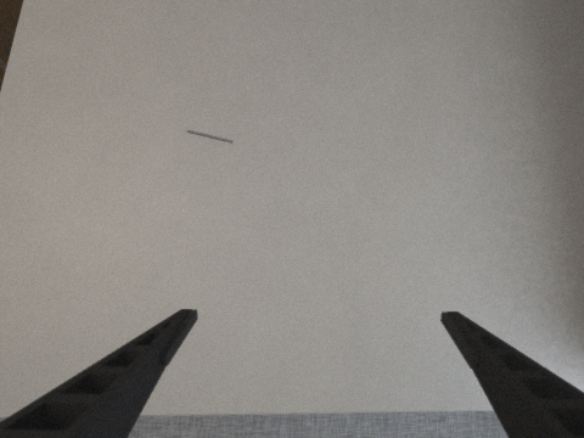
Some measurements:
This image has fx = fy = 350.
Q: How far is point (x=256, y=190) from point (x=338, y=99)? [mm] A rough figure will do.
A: 158 millimetres.
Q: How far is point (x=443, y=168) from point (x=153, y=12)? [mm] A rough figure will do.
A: 405 millimetres.
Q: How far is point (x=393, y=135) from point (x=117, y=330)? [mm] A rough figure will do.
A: 376 millimetres.
